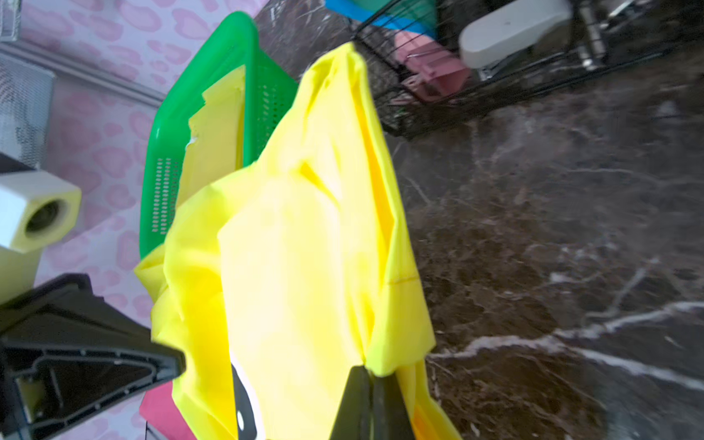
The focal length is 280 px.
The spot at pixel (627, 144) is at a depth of 0.160 metres.
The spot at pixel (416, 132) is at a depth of 0.257 metres.
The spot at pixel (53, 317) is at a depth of 0.156 metres.
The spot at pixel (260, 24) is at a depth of 0.499 metres.
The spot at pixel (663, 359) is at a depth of 0.142 metres.
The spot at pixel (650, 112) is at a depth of 0.155 metres.
